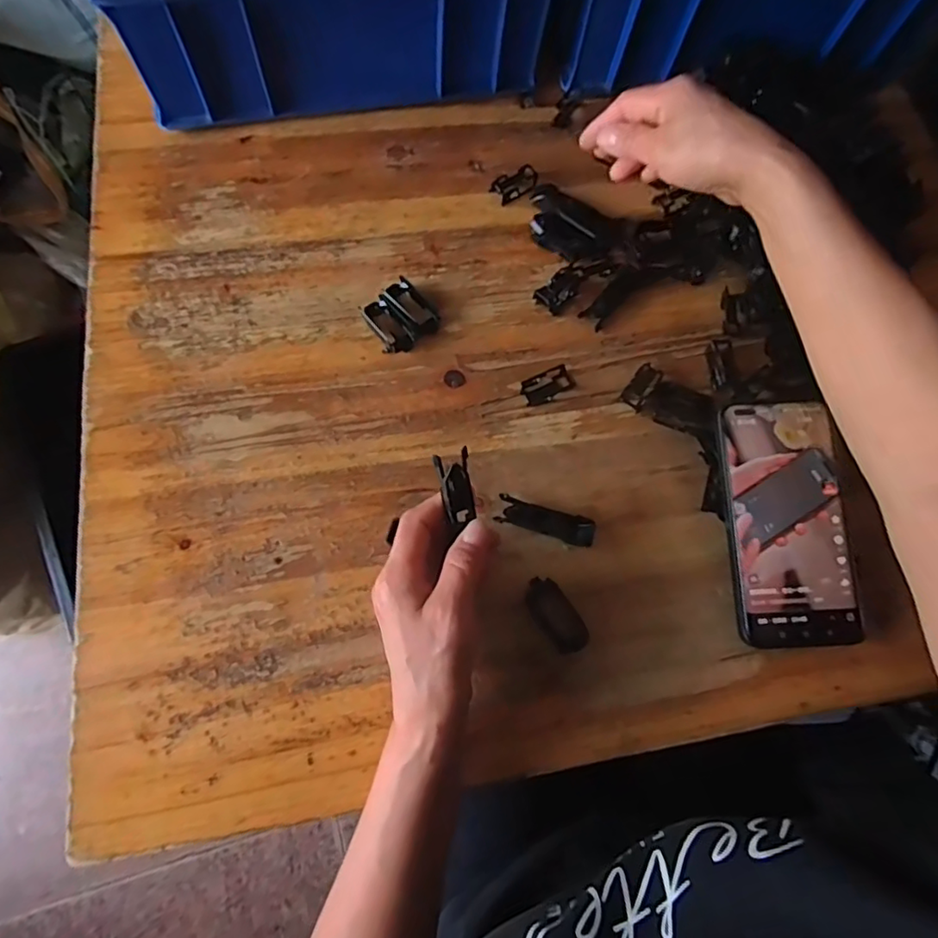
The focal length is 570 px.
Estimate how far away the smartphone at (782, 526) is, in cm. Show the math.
Edge pixels: (773, 404), (802, 648)
Actual size across the line of sight ≈ 16.5 cm
Size in the image = √((802 − 773)² + (648 − 404)²) = 246 px
Depth = focal length × actual size ÷ size in the image = 570 × 16.5 ÷ 246 = 38.2 cm
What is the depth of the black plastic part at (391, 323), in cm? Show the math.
Edge pixels: (369, 304), (405, 352)
Actual size across the line of sight ≈ 4.5 cm
Size in the image = √((405 − 369)² + (352 − 304)²) = 60 px
Depth = focal length × actual size ÷ size in the image = 570 × 4.5 ÷ 60 = 42.8 cm
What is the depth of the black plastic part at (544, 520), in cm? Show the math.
Edge pixels: (503, 510), (594, 536)
Actual size across the line of sight ≈ 6.5 cm
Size in the image = √((594 − 503)² + (536 − 510)²) = 95 px
Depth = focal length × actual size ÷ size in the image = 570 × 6.5 ÷ 95 = 39.0 cm
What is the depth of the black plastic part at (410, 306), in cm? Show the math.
Edge pixels: (391, 284), (433, 333)
Actual size across the line of sight ≈ 4.9 cm
Size in the image = √((433 − 391)² + (333 − 284)²) = 65 px
Depth = focal length × actual size ÷ size in the image = 570 × 4.9 ÷ 65 = 43.0 cm
